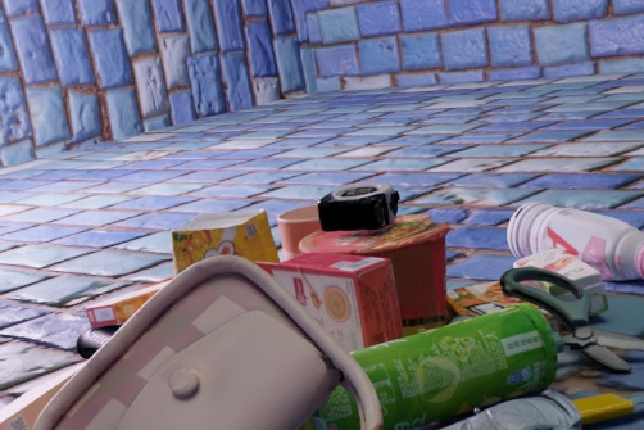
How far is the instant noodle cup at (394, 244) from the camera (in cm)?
107.8
